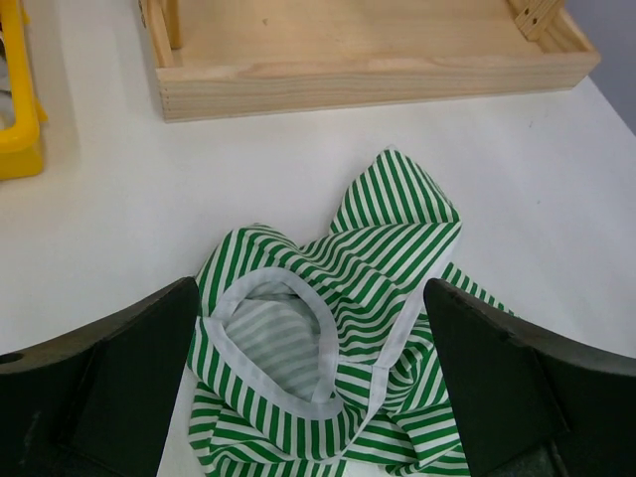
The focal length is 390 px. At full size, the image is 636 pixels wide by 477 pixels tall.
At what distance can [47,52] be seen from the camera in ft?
1.24

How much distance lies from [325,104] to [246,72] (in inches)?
3.92

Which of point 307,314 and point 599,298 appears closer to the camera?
point 307,314

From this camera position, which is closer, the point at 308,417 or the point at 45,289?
the point at 308,417

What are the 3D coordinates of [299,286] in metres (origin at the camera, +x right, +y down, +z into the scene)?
(-0.015, 0.033, 0.289)

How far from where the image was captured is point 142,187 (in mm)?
339

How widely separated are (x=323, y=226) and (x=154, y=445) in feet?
0.88

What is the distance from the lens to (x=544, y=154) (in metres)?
0.48

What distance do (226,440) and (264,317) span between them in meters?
0.09

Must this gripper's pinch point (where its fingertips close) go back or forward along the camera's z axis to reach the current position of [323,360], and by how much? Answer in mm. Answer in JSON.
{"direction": "forward", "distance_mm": 110}

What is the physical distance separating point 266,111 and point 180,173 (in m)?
0.12

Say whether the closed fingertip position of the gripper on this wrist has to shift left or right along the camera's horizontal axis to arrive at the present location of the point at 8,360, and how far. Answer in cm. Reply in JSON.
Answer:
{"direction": "left", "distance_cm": 5.8}

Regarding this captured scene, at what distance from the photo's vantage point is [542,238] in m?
0.42

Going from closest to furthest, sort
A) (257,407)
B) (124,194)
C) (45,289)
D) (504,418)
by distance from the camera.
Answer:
(504,418) < (257,407) < (45,289) < (124,194)

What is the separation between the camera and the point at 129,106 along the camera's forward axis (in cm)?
37.3

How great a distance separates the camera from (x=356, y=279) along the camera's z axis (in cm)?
27.6

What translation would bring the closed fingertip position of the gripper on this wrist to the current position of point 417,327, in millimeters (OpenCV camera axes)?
(68, 38, 111)

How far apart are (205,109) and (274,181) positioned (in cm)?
9.8

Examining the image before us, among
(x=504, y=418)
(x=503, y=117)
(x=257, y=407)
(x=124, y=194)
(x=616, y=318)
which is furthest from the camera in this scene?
(x=503, y=117)

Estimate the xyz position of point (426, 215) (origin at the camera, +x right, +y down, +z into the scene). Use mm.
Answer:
(92, -23, 333)

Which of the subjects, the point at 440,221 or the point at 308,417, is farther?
the point at 440,221

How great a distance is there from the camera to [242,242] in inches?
11.50

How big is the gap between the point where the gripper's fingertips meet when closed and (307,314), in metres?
0.15

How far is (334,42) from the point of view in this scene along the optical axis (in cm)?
47.7

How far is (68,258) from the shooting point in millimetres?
299

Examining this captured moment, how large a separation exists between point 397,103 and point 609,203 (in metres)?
0.29

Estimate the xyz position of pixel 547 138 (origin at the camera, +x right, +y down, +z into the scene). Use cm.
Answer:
(29.6, -13.5, 49.9)
